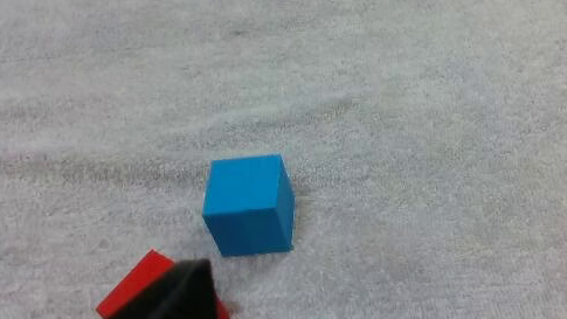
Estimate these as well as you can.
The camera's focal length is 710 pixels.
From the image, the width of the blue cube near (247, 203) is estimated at 5.3 centimetres.
